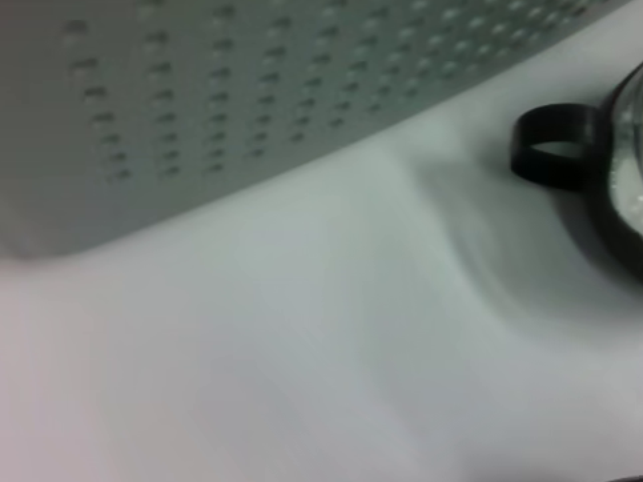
Which is the closer of the two, the surface at (525,252) or the surface at (389,25)?
the surface at (389,25)
Looking at this photo, what's the depth of the surface at (325,366)?
roughly 8.6 inches
How far is the surface at (553,394) beyond the surface at (242,125) as seen from the camera?
roughly 2.4 inches
Tell me the distance between the camera and the surface at (302,414).
roughly 8.5 inches
Estimate the camera's range to the surface at (638,188).
roughly 7.8 inches
What is the direct line distance between the surface at (525,252) and the surface at (302,414)?
roughly 3.1 inches
